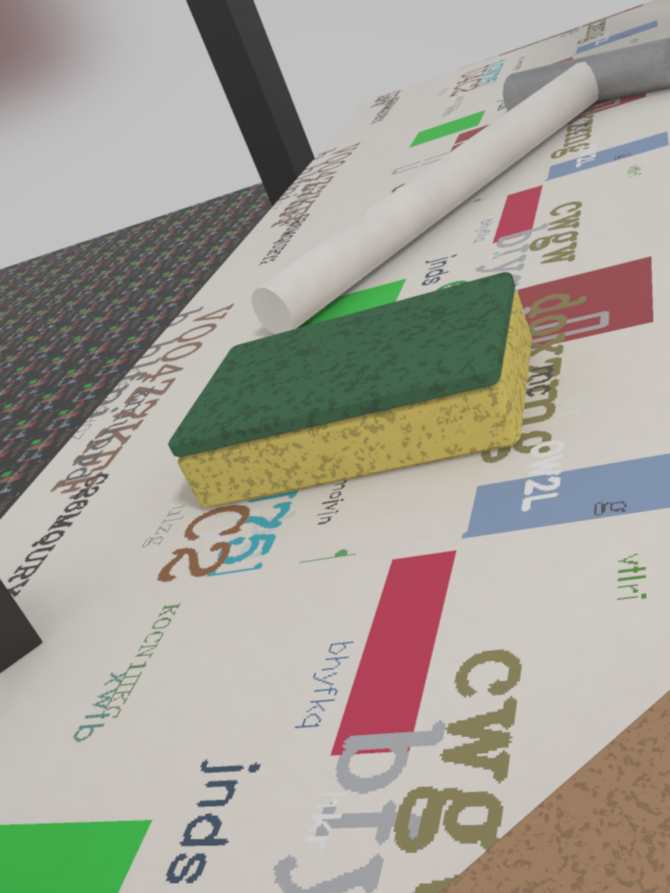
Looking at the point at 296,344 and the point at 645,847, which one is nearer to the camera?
the point at 645,847

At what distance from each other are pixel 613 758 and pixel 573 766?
6.2cm

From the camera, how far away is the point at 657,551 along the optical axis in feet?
0.739

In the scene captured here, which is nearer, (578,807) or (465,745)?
(578,807)

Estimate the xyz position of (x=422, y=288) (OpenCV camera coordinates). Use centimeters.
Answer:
(3.9, -7.0, 42.9)

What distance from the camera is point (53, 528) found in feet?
1.181

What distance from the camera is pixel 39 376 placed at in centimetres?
352.6

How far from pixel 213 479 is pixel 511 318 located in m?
0.110

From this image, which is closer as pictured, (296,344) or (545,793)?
(545,793)

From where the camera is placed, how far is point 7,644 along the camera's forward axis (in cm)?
28.6

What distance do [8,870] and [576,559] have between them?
0.148 m

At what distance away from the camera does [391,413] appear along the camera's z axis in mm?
290

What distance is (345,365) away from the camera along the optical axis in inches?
12.38

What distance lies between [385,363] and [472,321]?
0.031 m

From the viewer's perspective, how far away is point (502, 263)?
41.8cm

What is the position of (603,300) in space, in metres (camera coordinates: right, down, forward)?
(0.096, -0.053, 0.350)

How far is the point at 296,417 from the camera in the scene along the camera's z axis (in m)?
0.297

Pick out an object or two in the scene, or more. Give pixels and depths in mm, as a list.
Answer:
- hammer [458,175]: 495 mm
